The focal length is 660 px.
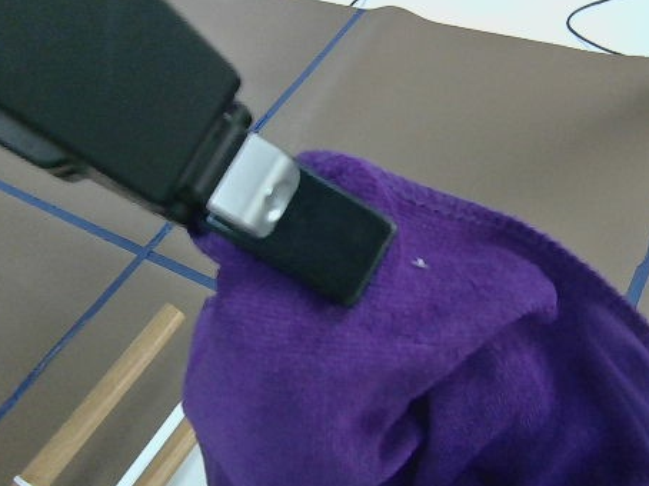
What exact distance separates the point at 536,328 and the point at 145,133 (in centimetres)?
9.4

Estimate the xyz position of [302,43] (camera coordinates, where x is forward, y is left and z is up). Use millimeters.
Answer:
(779, 26, 235)

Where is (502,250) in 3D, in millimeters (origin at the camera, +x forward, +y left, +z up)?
(150, -41, -2)

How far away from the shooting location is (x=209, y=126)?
0.11 meters

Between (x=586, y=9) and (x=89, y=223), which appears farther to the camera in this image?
(x=586, y=9)

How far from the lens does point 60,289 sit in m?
0.62

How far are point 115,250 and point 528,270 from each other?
21.45 inches

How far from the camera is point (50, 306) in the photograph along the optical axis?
0.61m

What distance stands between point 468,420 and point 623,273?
41.3 centimetres

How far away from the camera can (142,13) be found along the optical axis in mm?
98

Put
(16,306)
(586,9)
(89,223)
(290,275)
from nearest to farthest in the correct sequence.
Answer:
(290,275) < (16,306) < (89,223) < (586,9)

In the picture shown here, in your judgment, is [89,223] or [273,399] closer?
[273,399]

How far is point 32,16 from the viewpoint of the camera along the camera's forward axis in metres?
0.09

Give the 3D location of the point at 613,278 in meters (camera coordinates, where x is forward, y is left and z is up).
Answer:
(0.501, -0.223, -0.027)

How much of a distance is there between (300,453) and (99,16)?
0.08 meters

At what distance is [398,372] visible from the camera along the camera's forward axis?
12.8 cm

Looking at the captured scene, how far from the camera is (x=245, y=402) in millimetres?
129

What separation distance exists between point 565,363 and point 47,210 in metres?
0.64

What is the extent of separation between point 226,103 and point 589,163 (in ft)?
1.74

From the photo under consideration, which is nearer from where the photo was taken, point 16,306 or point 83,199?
point 16,306

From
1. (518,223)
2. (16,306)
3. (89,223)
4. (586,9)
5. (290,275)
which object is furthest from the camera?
(586,9)

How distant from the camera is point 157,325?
39.8 centimetres

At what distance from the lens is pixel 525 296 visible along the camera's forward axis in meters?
0.14
